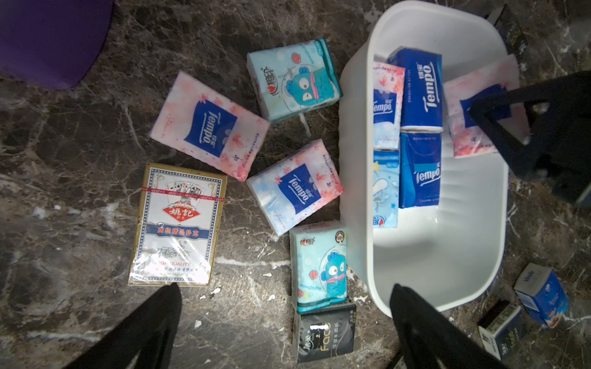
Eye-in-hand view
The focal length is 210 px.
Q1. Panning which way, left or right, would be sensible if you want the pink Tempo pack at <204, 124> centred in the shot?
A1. left

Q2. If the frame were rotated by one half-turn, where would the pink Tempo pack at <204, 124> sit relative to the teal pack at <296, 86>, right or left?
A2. right

